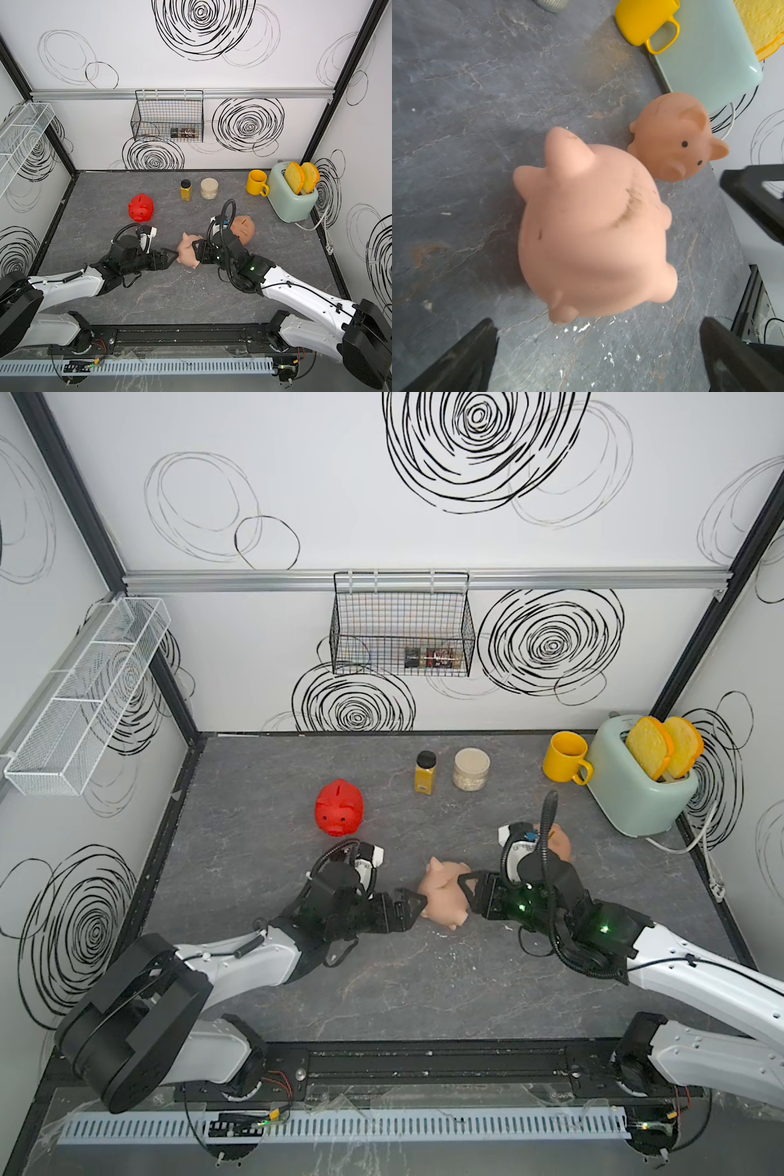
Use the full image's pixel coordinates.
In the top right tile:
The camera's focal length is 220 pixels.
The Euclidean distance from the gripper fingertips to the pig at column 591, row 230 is 0.039 m.
